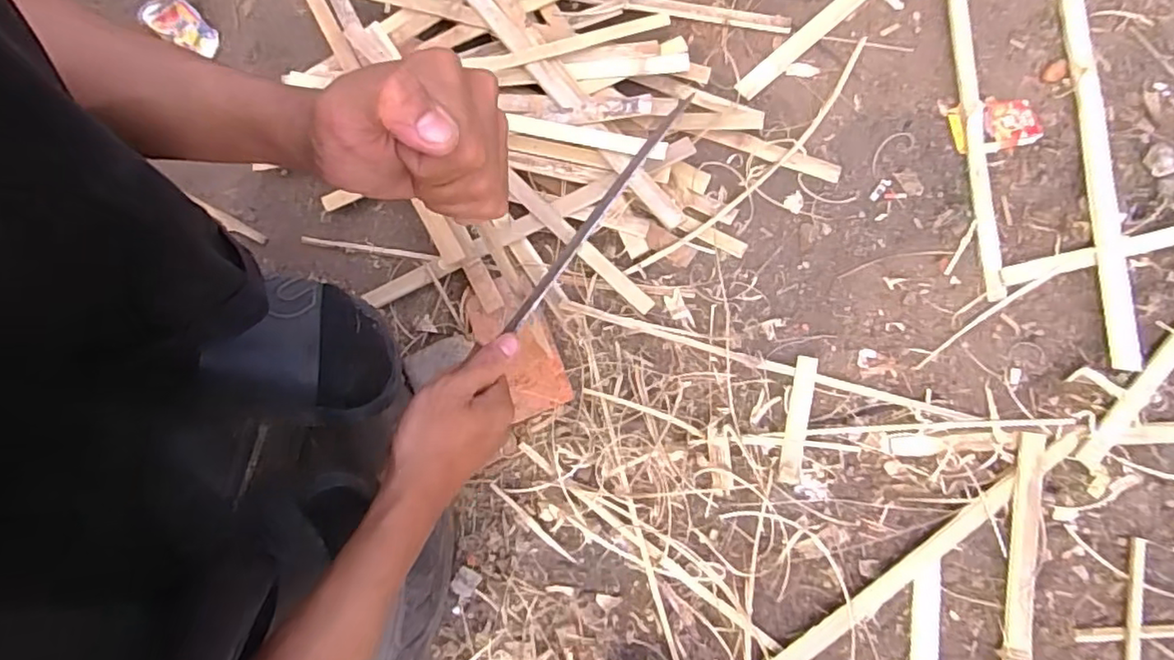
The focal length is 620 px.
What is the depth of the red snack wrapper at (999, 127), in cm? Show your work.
Edges: (949, 135), (1039, 118)
Real size ≈ 12.1 cm
Size in the image = √((1039 − 949)² + (135 − 118)²) = 92 px
Depth = focal length × real size ÷ size in the image = 620 × 12.1 ÷ 92 = 81.5 cm
